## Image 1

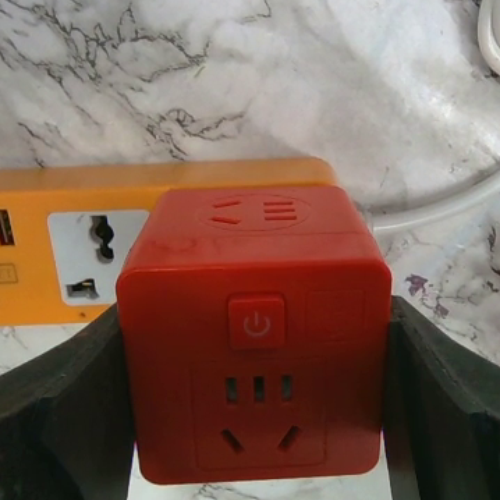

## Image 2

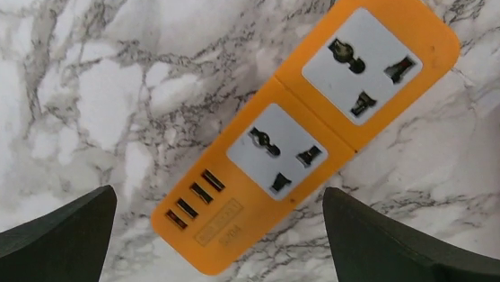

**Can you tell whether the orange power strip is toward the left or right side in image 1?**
Left.

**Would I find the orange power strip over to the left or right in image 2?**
Right.

